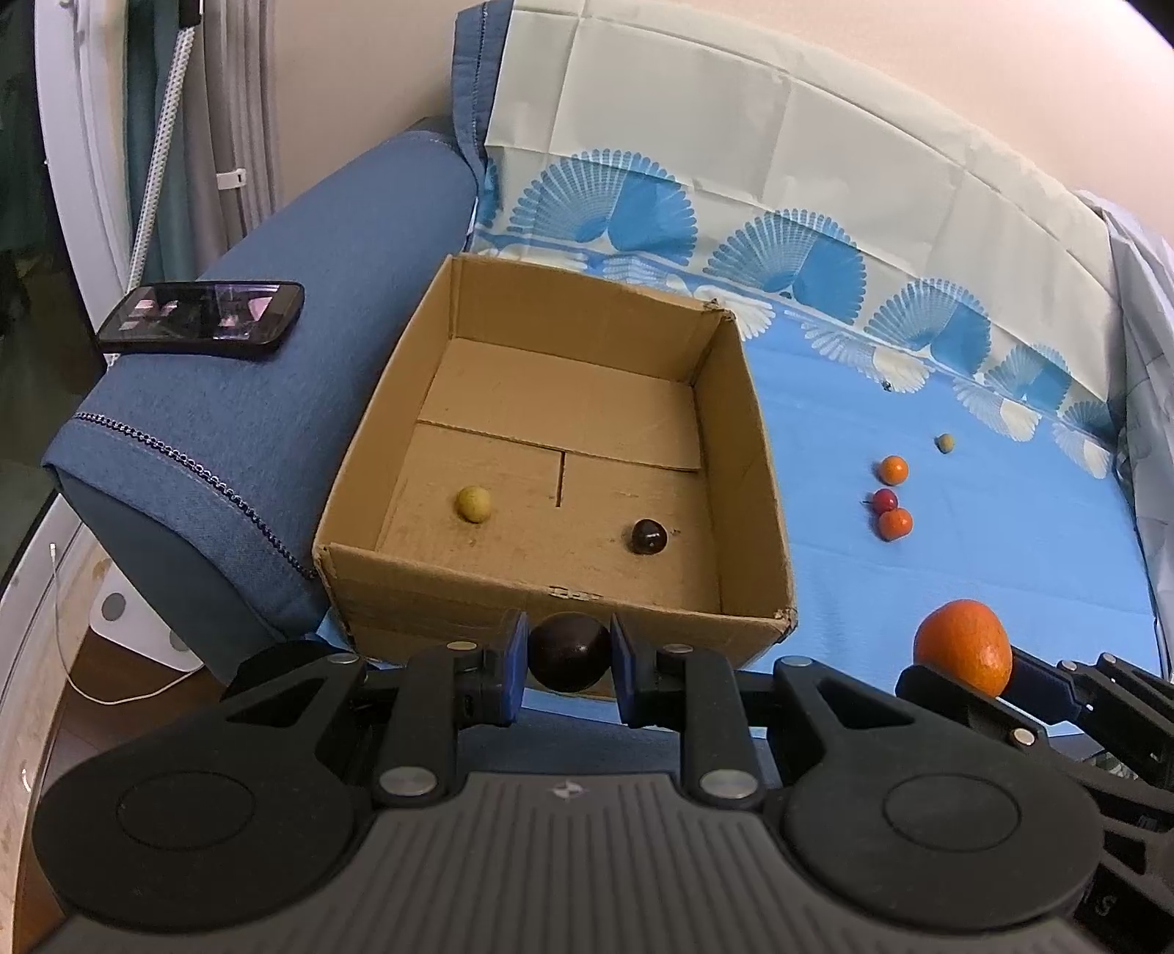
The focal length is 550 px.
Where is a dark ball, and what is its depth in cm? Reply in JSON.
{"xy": [569, 647], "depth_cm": 13.9}
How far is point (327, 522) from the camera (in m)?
0.283
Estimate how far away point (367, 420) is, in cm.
33.3
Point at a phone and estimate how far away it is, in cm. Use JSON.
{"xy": [234, 319], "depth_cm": 30.5}
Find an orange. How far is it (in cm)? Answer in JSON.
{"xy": [963, 641], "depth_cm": 13.2}
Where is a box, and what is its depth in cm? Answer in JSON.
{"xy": [601, 405], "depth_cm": 53.0}
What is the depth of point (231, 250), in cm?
38.2
